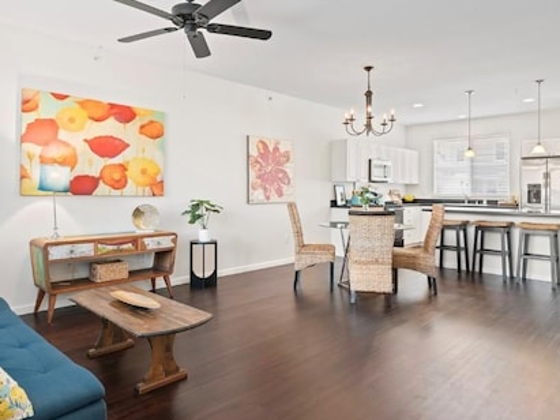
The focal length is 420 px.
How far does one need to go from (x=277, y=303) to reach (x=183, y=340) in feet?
4.41

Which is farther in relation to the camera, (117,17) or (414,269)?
(414,269)

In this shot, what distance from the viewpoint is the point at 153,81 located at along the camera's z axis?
4968 mm

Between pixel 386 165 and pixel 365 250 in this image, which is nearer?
pixel 365 250

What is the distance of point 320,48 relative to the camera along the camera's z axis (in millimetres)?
4451

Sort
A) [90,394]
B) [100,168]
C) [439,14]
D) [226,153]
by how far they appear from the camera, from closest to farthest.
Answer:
[90,394], [439,14], [100,168], [226,153]

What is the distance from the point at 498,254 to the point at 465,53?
112 inches

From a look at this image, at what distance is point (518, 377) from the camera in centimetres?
285

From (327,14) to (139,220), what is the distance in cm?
289

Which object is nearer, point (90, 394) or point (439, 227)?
point (90, 394)

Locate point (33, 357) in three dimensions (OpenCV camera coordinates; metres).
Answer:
(-1.19, 0.71, 2.04)

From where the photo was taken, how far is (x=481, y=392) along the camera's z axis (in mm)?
2636

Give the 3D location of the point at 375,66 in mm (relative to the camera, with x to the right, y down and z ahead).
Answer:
(1149, -1750, 5091)

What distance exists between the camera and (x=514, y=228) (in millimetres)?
5998

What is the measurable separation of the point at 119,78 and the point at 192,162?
136 centimetres

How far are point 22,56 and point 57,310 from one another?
251cm

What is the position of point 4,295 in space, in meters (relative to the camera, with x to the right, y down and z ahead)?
(-2.57, 0.79, 3.90)

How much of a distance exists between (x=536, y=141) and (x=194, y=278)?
272 inches

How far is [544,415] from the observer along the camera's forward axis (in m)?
2.39

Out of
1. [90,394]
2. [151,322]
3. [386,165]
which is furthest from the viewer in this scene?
[386,165]

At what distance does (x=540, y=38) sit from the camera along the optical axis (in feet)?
13.8

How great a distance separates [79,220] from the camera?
438 cm

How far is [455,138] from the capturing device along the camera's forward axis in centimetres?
914
